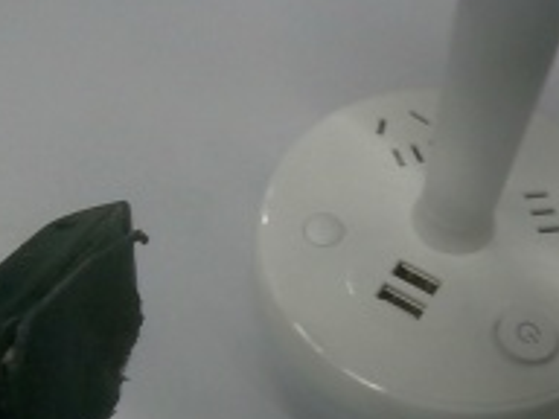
Between the point at 481,97 and the USB ports near 406,289, the one more in the foreground is the point at 481,97.
The 3D distance between the stem near 493,74 and the USB ports near 406,289 comes to 6.7 cm.
From where the picture was taken, the stem near 493,74 is about 13.0 cm away.
